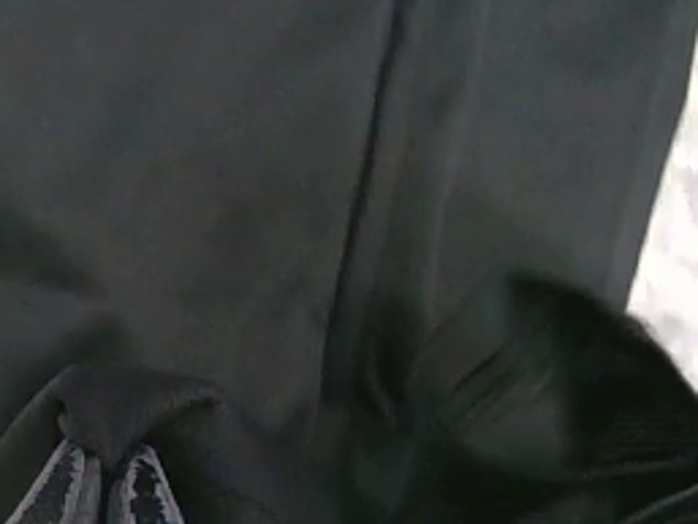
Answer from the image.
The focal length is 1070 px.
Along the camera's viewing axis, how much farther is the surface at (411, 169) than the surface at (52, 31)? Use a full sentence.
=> The extra depth of the surface at (411, 169) over the surface at (52, 31) is 2.1 inches.
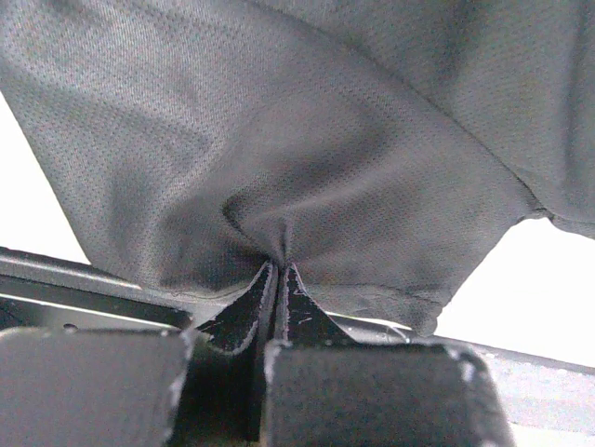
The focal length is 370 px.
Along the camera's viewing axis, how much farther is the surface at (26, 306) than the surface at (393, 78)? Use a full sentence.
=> The extra depth of the surface at (26, 306) over the surface at (393, 78) is 1.9 inches.
